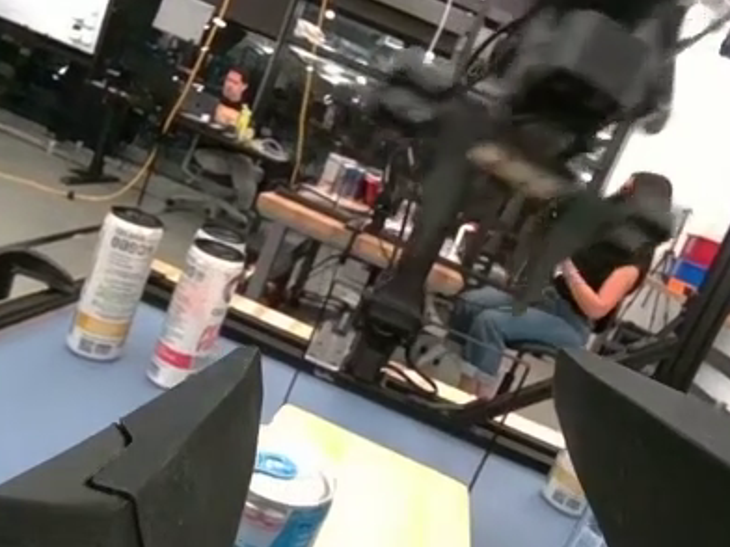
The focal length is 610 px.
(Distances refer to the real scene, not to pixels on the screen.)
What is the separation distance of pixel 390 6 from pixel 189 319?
167.38 inches

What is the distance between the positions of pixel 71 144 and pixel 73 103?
0.288 m

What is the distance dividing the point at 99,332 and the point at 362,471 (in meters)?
0.301

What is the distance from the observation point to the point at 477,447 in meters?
0.789

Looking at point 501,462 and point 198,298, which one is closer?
point 198,298

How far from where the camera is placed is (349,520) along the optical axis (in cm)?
45.1

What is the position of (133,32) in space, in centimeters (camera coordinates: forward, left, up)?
(381.4, 149.1, 155.0)

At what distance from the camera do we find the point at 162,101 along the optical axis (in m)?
3.886

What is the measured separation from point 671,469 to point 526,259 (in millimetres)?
272

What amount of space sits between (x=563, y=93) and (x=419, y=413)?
560mm

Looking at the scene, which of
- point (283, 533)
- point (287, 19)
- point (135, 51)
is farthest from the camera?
point (287, 19)

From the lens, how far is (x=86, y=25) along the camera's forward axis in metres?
3.534

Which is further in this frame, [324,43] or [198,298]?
[324,43]

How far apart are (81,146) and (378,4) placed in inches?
93.40

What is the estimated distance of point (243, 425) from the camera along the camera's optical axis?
92mm

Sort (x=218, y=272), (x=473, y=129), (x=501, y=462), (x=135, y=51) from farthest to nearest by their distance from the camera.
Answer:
1. (x=135, y=51)
2. (x=501, y=462)
3. (x=218, y=272)
4. (x=473, y=129)

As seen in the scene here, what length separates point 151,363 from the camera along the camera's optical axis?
621mm

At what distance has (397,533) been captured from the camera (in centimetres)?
45.9

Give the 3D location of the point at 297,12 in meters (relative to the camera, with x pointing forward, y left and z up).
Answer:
(4.264, 0.486, 1.865)

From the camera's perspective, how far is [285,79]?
420.3 centimetres

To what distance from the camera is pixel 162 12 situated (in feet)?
12.443

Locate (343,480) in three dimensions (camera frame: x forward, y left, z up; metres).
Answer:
(0.498, 0.018, -0.171)
